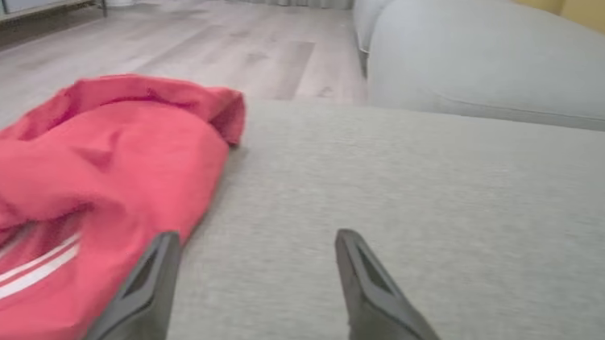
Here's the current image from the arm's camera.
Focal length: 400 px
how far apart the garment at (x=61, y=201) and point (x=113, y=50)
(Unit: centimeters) They're about 209.5cm apart.
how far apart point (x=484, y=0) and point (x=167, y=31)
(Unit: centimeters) They're about 180.4cm apart.
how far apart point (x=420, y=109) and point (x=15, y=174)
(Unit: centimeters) They're about 58.3cm apart.
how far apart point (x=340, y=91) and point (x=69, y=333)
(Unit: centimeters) They're about 156.8cm apart.
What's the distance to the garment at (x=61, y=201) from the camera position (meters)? It's 0.177m away.
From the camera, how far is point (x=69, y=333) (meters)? It's 0.145m away.
